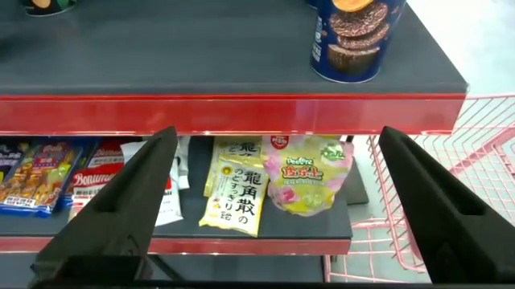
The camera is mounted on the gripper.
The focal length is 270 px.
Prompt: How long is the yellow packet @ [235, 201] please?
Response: 180 millimetres

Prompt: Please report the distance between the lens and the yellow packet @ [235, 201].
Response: 601 millimetres

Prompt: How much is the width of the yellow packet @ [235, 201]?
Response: 117 millimetres

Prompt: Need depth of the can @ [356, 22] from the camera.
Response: 201 millimetres

